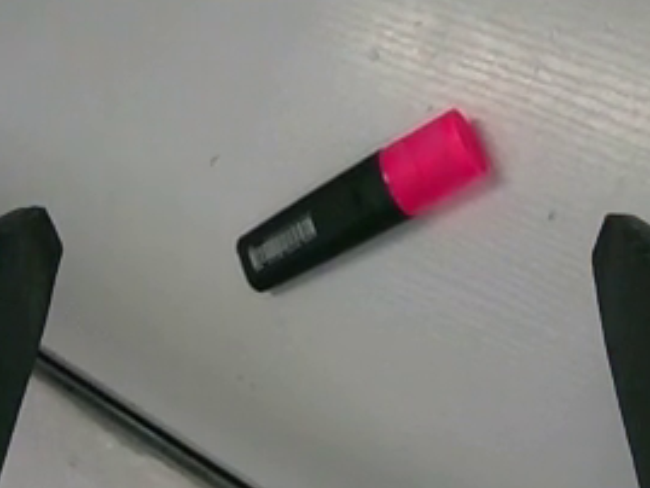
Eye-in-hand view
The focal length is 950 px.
> Based on this photo, what's the distance between the surface at (x=90, y=363) and the pink highlighter at (x=363, y=199), in m? Reply in plain English.
In the real scene, the surface at (x=90, y=363) and the pink highlighter at (x=363, y=199) are separated by 0.161 metres, point to point.
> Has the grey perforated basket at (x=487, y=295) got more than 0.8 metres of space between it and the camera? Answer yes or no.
I can't find the grey perforated basket in this picture.
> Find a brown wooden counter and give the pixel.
No brown wooden counter in view, so I can't say.
> Where in the image do you see the counter, and how far from the camera (in m)?
(x=49, y=20), 0.449 metres
